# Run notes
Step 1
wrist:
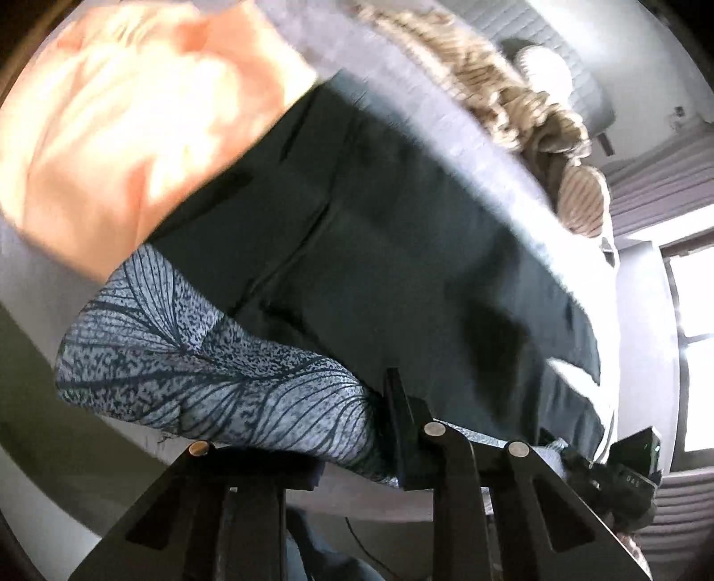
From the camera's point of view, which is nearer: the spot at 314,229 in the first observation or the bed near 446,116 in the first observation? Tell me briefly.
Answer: It looks like the spot at 314,229 in the first observation is nearer.
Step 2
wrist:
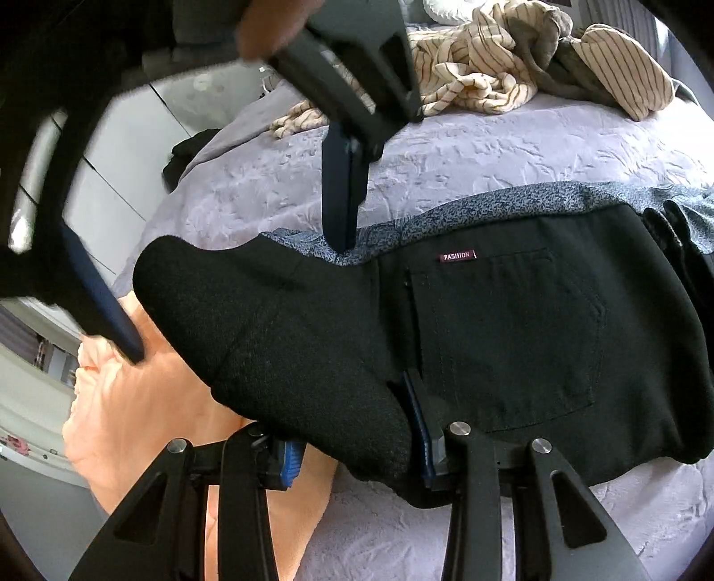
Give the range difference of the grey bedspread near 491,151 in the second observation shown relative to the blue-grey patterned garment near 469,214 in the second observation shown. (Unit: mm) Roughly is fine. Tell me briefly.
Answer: The grey bedspread near 491,151 in the second observation shown is farther by 58 mm.
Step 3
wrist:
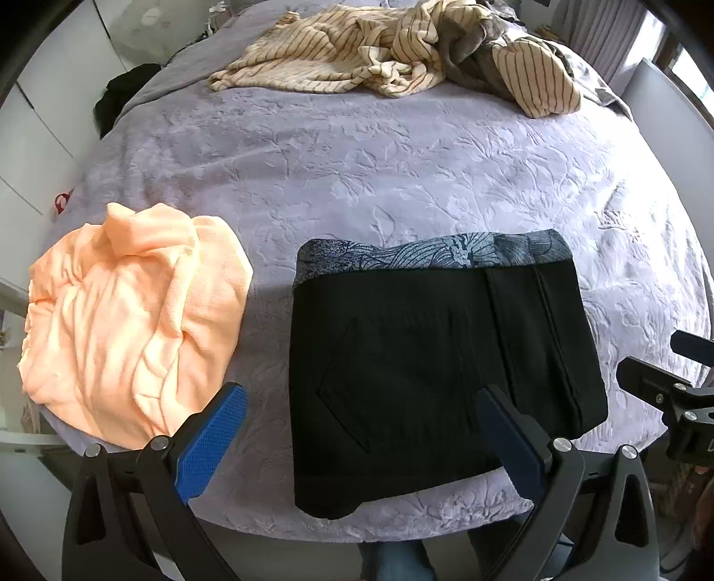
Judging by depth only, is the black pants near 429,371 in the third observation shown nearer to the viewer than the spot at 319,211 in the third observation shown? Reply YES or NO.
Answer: YES
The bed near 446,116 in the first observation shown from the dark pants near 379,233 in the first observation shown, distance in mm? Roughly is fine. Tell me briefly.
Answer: approx 296 mm
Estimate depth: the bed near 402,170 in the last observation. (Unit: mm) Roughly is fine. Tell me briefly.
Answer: It's roughly 311 mm from the lens.
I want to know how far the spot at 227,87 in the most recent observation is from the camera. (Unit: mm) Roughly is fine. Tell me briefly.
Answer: Close to 423 mm.
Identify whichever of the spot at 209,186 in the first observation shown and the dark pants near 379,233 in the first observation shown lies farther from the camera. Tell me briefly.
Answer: The dark pants near 379,233 in the first observation shown is more distant.
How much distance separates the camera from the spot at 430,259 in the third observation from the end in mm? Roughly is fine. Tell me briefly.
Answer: Maybe 223 mm.
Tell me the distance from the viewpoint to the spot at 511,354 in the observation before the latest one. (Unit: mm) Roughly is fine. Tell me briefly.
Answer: Somewhere near 129 mm.
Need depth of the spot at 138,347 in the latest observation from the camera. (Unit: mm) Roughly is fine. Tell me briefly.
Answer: Approximately 230 mm.
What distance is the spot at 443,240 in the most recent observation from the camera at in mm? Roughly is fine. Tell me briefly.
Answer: I'd say 210 mm.
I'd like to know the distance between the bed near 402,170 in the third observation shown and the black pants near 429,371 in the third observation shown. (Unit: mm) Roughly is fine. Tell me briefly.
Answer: Roughly 247 mm in a straight line.
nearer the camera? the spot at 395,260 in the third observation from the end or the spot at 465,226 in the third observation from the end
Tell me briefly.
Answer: The nearer one is the spot at 395,260 in the third observation from the end.
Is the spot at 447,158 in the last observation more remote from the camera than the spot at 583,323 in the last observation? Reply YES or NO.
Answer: YES
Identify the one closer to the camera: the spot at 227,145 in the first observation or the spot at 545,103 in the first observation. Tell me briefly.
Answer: The spot at 227,145 in the first observation is closer.
